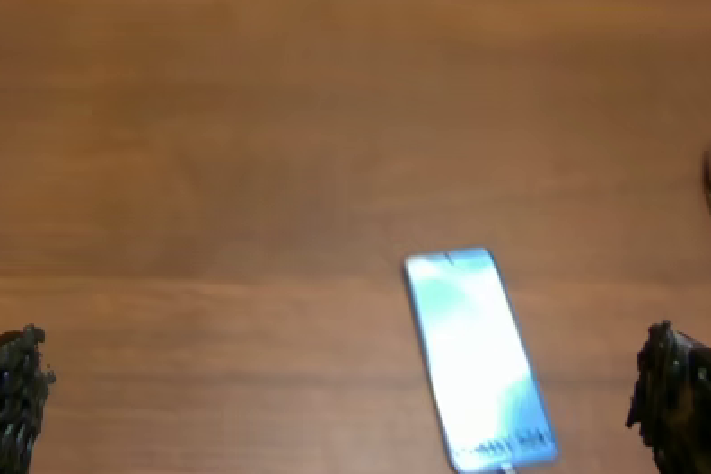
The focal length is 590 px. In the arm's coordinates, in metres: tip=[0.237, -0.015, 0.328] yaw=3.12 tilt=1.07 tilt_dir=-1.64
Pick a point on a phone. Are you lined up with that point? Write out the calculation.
Phone: pixel (487, 394)
Where the gripper would land if lowered vertically: below the image
Gap right in the image ≈ 0.149 m
Gap up in the image ≈ 0.076 m
Image right, in the arm's axes = (cos(yaw), sin(yaw)) = (cos(3.12), sin(3.12)) = (-1.000, 0.022)
Image up, in the arm's axes = (-sin(yaw), cos(yaw)) = (-0.022, -1.000)
Move = gap right · image right + gap up · image up = 0.149 · (-1.000, 0.022) + 0.076 · (-0.022, -1.000) = (-0.151, -0.073) m
Target = tip + move = (0.237, -0.015) + (-0.151, -0.073) = (0.086, -0.088) m
Distance to move = √((-0.151)² + (-0.073)²) = 0.168 m
Lined up (within 0.02 m)? 0.168 ≥ 0.02, so no
